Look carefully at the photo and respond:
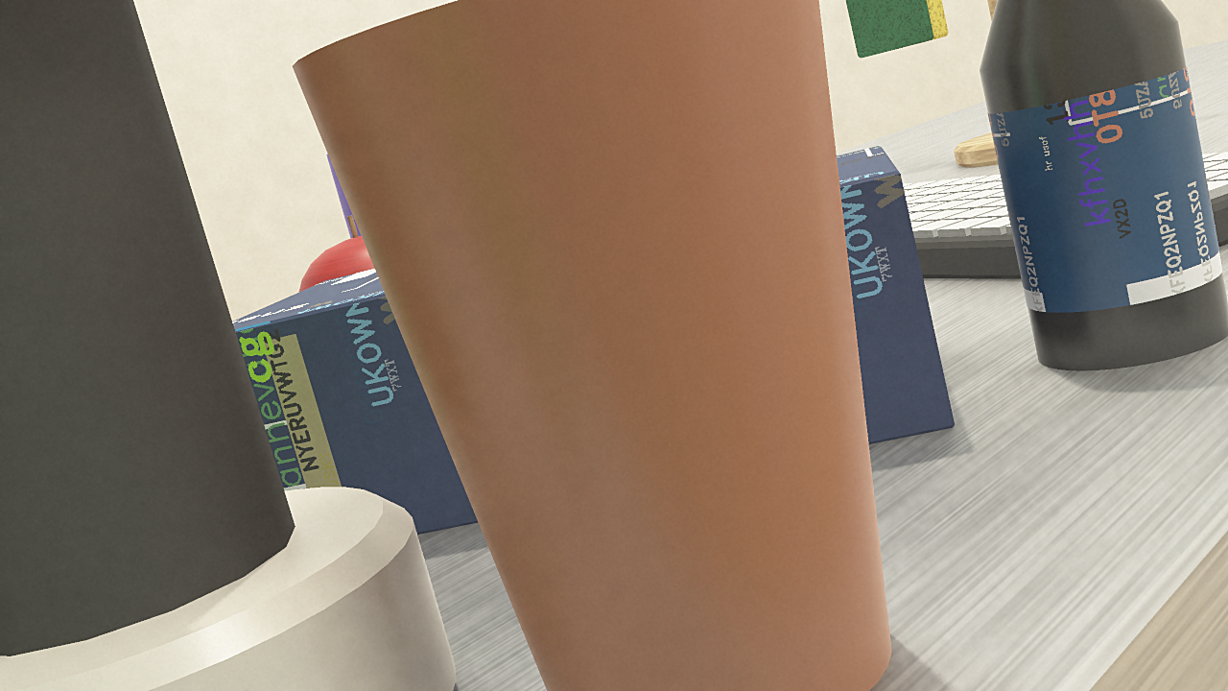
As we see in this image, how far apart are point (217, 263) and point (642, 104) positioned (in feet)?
10.396

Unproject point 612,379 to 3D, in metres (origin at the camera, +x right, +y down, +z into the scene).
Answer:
(0.000, 0.004, 0.166)

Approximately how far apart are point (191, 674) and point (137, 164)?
0.074 m

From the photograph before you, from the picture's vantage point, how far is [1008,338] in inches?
14.80

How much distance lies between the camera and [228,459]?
7.97 inches

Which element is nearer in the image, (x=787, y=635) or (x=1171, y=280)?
(x=787, y=635)

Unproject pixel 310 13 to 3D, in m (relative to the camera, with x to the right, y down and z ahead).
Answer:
(-0.722, -0.788, 3.136)

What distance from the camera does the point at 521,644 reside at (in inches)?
9.50

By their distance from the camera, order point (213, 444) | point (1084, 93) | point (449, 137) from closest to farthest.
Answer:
point (449, 137) → point (213, 444) → point (1084, 93)

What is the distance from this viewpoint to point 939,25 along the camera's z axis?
87.9cm

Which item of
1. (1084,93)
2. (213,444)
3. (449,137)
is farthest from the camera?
(1084,93)

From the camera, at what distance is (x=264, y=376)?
1.075ft

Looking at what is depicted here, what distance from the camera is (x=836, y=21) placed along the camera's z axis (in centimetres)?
334.8

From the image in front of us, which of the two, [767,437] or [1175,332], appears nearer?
[767,437]

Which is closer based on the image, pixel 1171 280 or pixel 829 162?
pixel 829 162

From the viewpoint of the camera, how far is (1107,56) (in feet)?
0.993

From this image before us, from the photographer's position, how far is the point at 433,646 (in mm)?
213

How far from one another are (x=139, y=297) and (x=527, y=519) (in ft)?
0.217

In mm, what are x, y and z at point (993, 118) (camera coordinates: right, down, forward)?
(94, -56, 327)

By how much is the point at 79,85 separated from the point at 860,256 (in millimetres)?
174

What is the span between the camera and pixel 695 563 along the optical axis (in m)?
0.173

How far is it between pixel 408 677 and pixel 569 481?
0.169 ft

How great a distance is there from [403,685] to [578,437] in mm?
57
